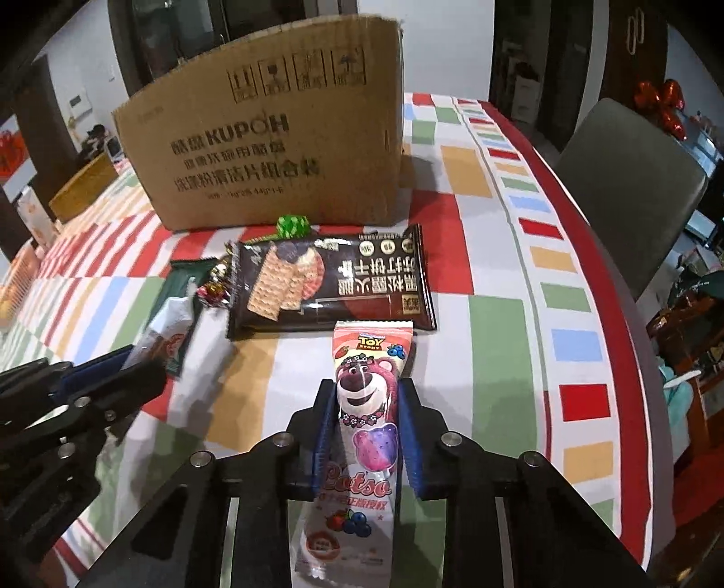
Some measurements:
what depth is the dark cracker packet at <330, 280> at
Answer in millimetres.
It's roughly 151 mm from the lens.
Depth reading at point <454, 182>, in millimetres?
Depth: 241 mm.
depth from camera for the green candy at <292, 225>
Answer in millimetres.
Around 185 mm.
